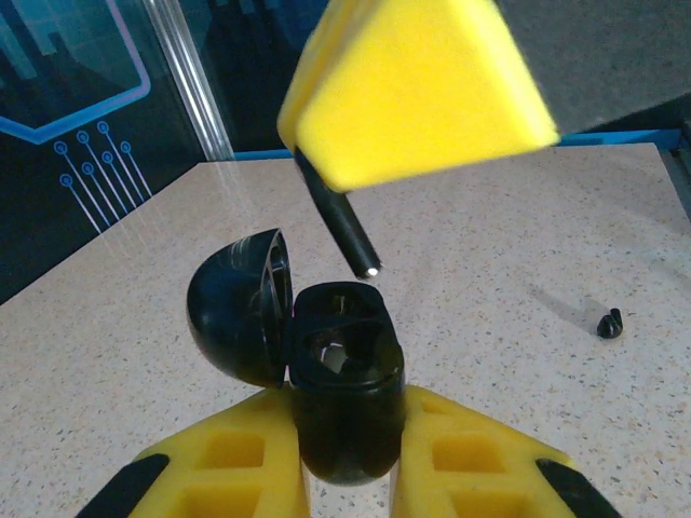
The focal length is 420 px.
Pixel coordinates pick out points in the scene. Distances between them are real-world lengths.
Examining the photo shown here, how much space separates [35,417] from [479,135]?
1.356 ft

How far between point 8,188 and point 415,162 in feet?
2.00

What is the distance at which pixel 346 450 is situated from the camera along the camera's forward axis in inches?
2.60

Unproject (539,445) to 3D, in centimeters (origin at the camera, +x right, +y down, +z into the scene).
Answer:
(3.0, 2.8, 6.3)

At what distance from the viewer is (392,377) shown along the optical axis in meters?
0.07

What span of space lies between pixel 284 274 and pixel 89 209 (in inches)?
24.31

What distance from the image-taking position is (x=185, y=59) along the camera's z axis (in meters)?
0.71

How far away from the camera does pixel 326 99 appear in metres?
0.07

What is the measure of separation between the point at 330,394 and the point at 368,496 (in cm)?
20.6

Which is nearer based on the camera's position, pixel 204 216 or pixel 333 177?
pixel 333 177

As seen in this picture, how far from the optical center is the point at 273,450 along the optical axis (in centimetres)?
6.3

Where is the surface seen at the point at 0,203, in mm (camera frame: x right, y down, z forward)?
(-413, -66, 498)

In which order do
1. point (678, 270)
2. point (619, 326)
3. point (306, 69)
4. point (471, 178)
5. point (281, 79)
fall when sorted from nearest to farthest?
1. point (306, 69)
2. point (619, 326)
3. point (678, 270)
4. point (471, 178)
5. point (281, 79)

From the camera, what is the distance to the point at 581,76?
0.200ft

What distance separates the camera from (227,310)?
0.212ft

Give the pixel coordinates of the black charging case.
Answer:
[343, 367]

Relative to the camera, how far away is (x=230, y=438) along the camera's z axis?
67mm

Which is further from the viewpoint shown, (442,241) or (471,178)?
(471,178)
